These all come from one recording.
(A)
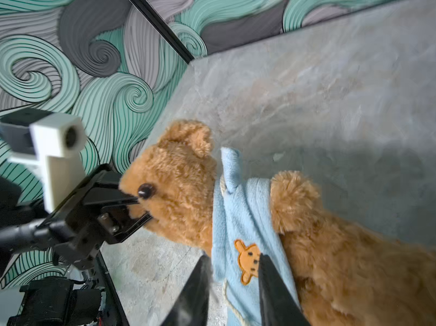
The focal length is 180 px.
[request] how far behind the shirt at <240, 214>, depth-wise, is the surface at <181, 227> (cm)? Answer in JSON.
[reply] {"estimate_cm": 3.5}
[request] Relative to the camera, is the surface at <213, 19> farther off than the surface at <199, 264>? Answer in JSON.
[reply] {"estimate": true}
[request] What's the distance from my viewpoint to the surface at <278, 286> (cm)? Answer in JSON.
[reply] {"estimate_cm": 6.9}
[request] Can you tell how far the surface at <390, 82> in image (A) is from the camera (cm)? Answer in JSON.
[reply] {"estimate_cm": 24.8}
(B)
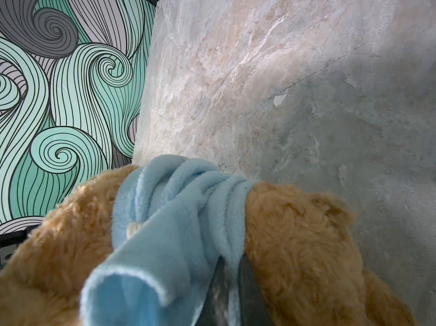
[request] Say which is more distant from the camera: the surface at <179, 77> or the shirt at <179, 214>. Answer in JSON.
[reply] {"estimate": "surface at <179, 77>"}
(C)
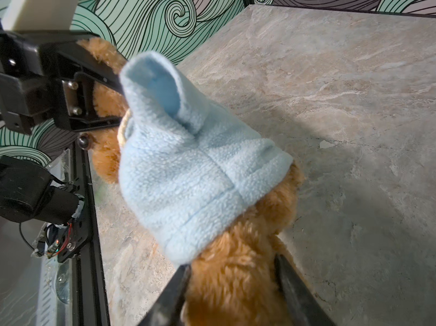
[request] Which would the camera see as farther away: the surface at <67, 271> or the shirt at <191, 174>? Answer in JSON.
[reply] {"estimate": "surface at <67, 271>"}
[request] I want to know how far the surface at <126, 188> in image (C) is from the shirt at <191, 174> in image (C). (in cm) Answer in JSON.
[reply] {"estimate_cm": 3.2}
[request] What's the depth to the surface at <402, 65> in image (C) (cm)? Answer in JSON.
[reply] {"estimate_cm": 27.5}
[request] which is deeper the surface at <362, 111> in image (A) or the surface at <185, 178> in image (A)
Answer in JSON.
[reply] {"estimate": "surface at <362, 111> in image (A)"}
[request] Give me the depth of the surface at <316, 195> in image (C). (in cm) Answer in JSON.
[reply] {"estimate_cm": 23.8}
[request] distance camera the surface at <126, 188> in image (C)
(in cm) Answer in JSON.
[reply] {"estimate_cm": 9.2}
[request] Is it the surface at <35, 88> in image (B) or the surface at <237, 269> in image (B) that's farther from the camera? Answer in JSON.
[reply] {"estimate": "surface at <35, 88> in image (B)"}
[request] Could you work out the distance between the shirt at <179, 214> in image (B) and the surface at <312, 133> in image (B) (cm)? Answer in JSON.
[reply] {"estimate_cm": 18.4}
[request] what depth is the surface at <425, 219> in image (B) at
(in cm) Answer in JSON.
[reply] {"estimate_cm": 13.4}
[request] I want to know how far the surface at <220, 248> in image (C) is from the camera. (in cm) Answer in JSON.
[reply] {"estimate_cm": 7.9}
